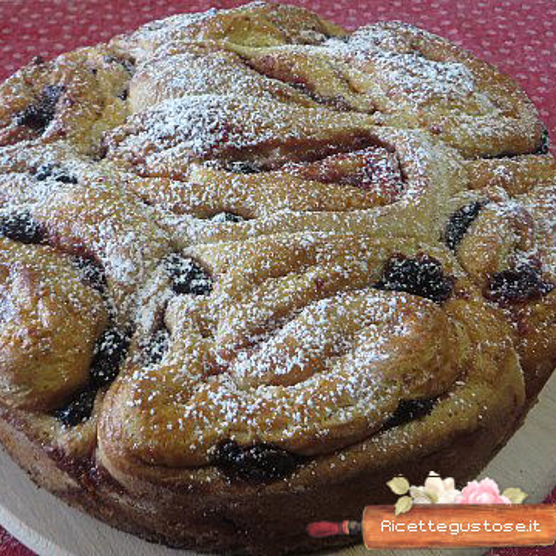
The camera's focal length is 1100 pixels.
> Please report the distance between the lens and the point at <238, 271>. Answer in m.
0.428 m
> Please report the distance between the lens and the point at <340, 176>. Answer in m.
0.477 m
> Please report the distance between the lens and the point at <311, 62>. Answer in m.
0.537 m
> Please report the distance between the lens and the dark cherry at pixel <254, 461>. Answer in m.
0.394 m
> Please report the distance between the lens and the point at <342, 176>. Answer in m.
0.477 m
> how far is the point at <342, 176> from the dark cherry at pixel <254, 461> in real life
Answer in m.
0.142 m
